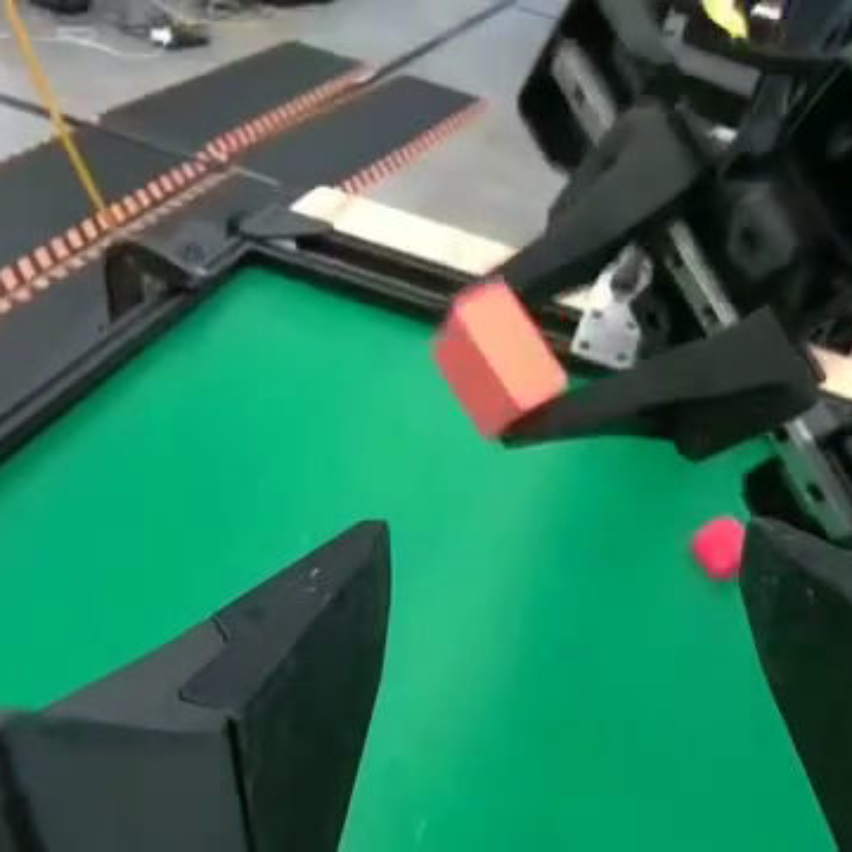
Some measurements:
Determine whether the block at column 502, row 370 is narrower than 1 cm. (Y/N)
N
